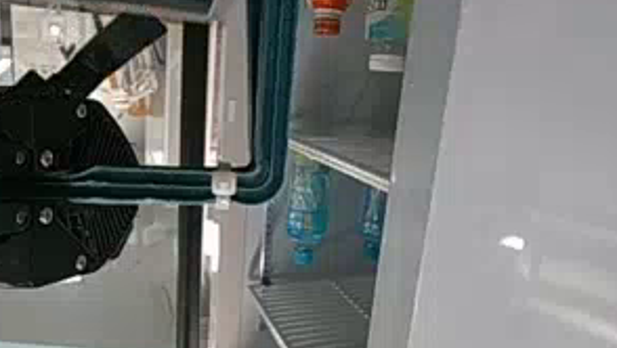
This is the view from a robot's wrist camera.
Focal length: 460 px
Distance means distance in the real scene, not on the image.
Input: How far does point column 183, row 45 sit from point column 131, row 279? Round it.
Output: About 43 centimetres
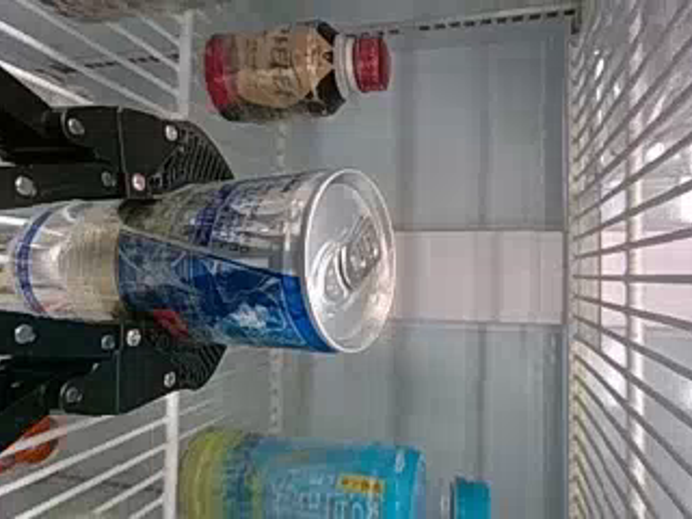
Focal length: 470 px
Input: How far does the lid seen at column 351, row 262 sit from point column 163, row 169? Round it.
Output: About 7 centimetres
